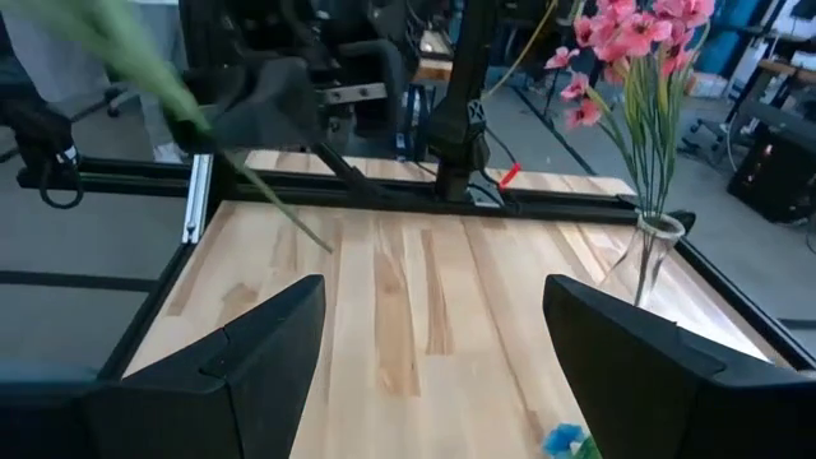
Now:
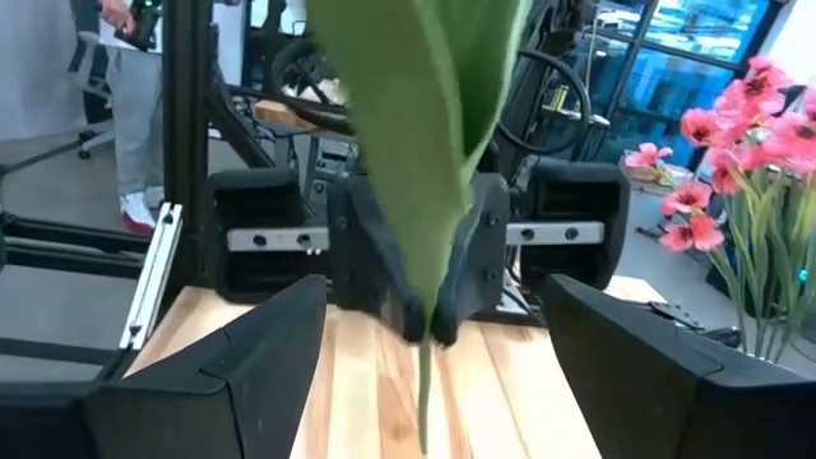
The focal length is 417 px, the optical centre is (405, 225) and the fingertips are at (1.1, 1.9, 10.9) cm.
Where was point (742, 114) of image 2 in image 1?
[607, 17]
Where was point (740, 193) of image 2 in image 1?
[623, 81]
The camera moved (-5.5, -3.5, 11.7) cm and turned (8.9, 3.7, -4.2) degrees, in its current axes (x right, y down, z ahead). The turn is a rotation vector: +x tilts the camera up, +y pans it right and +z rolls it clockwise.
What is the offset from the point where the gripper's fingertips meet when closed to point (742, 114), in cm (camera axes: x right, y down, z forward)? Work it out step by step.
Match in image 1: (607, 17)
Lens distortion: small
With the camera's turn undone = (607, 17) rotated by (-8.9, -3.7, 4.2) degrees = (575, 110)
Parallax in x = 575 − 742 = -167 px
Pixels from centre = 575 − 405 = 170 px
Depth = (focal length × move right − pixels from centre × move ahead) ÷ parallax = (417 × (-5.5) − 170 × 11.7) ÷ (-167) = (-2293.5 − 1989) ÷ (-167) = -4282.5 ÷ (-167) = 25.6 cm
Right of the camera ≈ 21.0 cm
Down from the camera ≈ -6.9 cm
From the fingertips = (right, down, depth) − fingertips = (21.0, -6.9, 25.6) − (1.1, 1.9, 10.9) = (19.9, -8.8, 14.7) cm
Between the fingers? no
